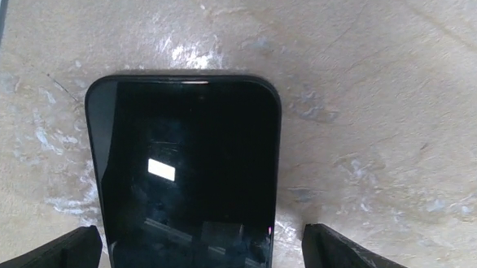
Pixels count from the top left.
Q1. Are the gripper fingertips closer than 0.09 m to the black phone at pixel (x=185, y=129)?
A1. Yes.

